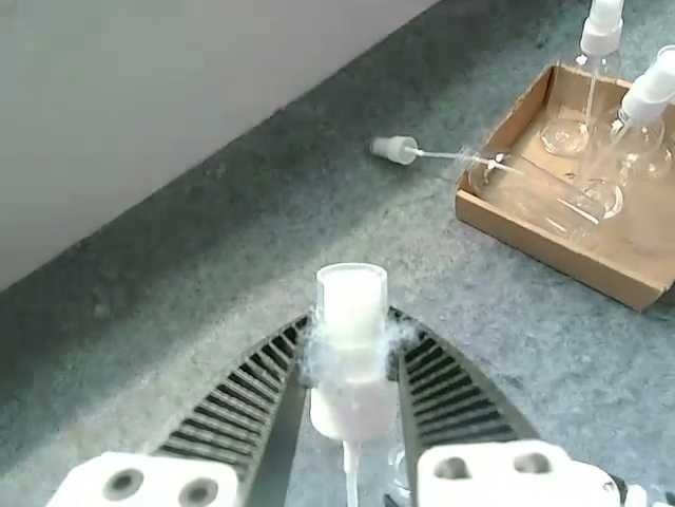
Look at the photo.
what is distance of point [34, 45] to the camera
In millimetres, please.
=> 319 mm
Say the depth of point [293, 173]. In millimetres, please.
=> 454 mm
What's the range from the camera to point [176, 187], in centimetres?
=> 46.8 cm
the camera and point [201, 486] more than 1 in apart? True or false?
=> true
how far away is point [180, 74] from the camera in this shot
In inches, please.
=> 15.7 in
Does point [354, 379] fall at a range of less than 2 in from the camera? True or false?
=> false
